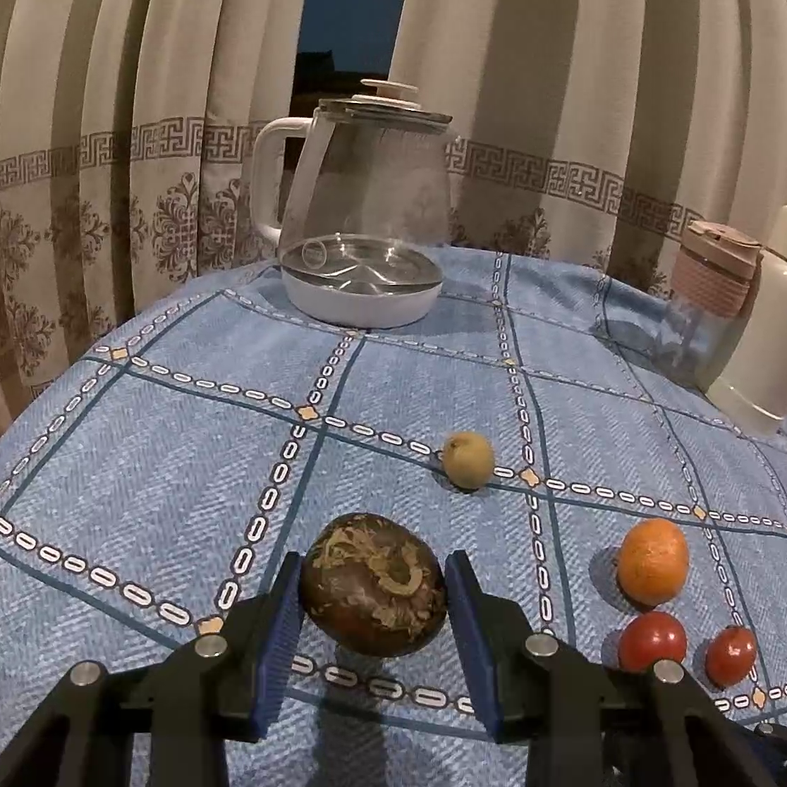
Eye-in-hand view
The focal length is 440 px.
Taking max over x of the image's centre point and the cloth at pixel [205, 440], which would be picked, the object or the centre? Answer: the centre
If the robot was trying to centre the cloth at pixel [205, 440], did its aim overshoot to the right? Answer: yes
